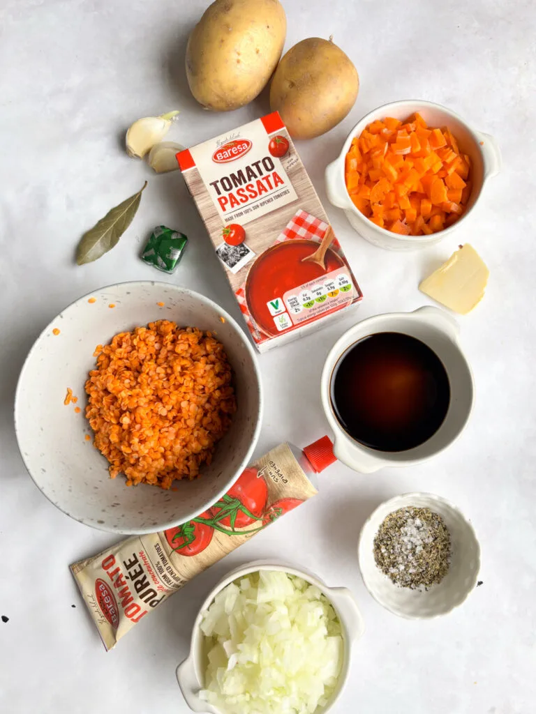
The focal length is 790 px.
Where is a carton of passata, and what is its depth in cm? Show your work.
Location: (269, 230)
Opposite edges: (227, 134), (310, 328)
Apparent size = sqrt((310 - 227)^2 + (328 - 134)^2) = 211 px
Physical size: about 13.2 cm
Distance from the camera = focal length * physical size / apparent size = 790 * 13.2 / 211 = 49.4 cm
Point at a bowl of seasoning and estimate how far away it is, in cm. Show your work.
Location: (419, 556)
Opposite edges: (394, 498), (442, 613)
Apparent size = sqrt((442 - 394)^2 + (613 - 498)^2) = 125 px
Physical size: about 8.1 cm
Distance from the camera = focal length * physical size / apparent size = 790 * 8.1 / 125 = 51.2 cm
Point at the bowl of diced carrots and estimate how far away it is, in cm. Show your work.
Location: (410, 173)
Opposite edges: (333, 203), (495, 141)
Apparent size = sqrt((495 - 333)^2 + (203 - 141)^2) = 173 px
Physical size: about 11.0 cm
Distance from the camera = focal length * physical size / apparent size = 790 * 11.0 / 173 = 50.2 cm
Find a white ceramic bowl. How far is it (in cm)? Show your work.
Location: (68, 429)
Opposite edges: (86, 523), (165, 284)
Apparent size = sqrt((165 - 86)^2 + (523 - 284)^2) = 252 px
Physical size: about 14.9 cm
Distance from the camera = focal length * physical size / apparent size = 790 * 14.9 / 252 = 46.7 cm
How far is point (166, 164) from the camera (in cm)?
51.9
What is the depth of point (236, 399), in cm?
49.0
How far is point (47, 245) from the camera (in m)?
0.531
